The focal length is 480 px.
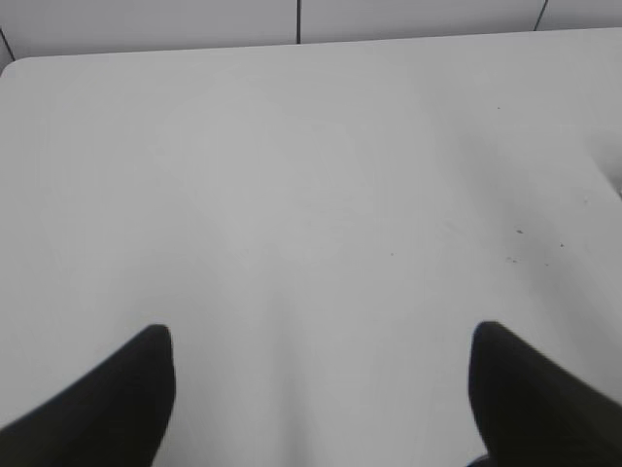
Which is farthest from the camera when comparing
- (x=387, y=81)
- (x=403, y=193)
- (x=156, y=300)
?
(x=387, y=81)

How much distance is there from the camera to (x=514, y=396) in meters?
0.096

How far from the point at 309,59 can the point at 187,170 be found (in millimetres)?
268

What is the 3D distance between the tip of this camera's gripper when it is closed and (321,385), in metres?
0.256

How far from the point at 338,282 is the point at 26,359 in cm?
25.1

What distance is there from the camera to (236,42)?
0.678m

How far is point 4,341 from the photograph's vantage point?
374 mm

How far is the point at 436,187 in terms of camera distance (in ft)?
1.667

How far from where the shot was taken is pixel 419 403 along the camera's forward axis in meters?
0.354

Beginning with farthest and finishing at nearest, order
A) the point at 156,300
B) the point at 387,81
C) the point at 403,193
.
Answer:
the point at 387,81 > the point at 403,193 > the point at 156,300

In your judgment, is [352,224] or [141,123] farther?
[141,123]

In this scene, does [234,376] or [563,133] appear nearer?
[234,376]

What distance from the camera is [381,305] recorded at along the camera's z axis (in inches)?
16.05

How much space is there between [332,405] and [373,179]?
0.807 feet

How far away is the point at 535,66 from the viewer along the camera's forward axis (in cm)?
67.8

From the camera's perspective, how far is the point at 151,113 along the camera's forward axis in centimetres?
57.4

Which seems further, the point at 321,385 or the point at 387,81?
the point at 387,81

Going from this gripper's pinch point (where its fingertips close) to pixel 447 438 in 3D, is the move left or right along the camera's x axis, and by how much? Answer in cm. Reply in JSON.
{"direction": "right", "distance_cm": 9.3}

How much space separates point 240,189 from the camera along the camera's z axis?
19.52 inches

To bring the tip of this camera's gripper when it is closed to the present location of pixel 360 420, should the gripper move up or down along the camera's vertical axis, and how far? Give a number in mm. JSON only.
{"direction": "down", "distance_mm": 110}

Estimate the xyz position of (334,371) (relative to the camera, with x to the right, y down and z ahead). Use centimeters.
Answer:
(1.8, 11.8, 36.7)

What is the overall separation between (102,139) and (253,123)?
16.9 cm

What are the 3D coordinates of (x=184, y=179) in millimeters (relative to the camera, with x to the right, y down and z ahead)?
(-133, -40, 502)

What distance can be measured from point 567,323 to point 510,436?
1.155 feet

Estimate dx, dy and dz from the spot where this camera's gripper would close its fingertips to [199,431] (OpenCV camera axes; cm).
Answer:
(-8.0, 11.3, 21.5)

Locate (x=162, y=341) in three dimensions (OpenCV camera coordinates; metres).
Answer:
(-0.034, 0.029, 0.111)

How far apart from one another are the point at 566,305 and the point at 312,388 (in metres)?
0.231
